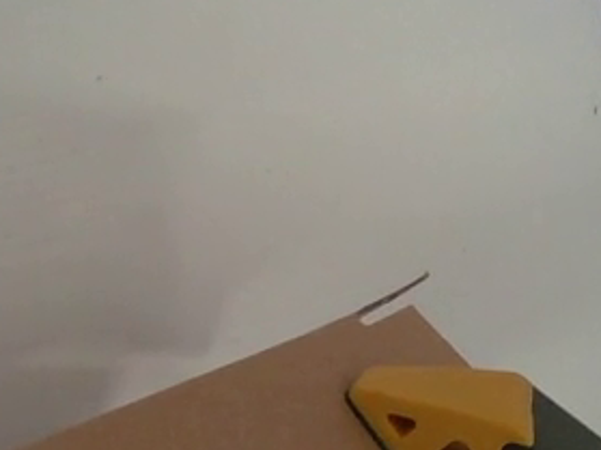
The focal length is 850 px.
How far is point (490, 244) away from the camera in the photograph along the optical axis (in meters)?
0.503

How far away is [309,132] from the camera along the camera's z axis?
0.406m

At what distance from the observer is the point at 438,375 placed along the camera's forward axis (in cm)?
17.9

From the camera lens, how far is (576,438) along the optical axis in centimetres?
17.8

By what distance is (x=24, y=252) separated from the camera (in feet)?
0.984

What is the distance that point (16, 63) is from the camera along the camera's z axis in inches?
12.02

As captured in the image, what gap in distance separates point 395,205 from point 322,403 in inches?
11.24

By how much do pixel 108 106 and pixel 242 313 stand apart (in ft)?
0.343

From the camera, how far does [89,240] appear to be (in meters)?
0.318

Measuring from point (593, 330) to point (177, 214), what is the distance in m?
0.348

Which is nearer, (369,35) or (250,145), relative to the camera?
(250,145)

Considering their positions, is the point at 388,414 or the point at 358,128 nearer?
the point at 388,414

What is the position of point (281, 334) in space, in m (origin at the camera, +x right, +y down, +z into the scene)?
(-0.009, 0.050, 0.382)

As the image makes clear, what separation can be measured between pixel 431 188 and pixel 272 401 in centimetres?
32.5

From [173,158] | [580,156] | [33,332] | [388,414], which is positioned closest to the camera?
[388,414]

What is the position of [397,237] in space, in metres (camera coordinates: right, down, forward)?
(0.050, 0.007, 0.445)

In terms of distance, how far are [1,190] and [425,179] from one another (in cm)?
24.2

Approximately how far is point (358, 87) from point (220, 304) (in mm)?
140

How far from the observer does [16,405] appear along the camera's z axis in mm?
291

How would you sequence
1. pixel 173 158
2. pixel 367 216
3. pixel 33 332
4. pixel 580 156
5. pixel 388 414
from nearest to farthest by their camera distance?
1. pixel 388 414
2. pixel 33 332
3. pixel 173 158
4. pixel 367 216
5. pixel 580 156

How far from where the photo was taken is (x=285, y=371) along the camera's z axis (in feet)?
0.550

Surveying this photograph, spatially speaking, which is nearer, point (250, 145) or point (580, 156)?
point (250, 145)

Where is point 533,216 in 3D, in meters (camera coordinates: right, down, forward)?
(0.143, -0.004, 0.537)
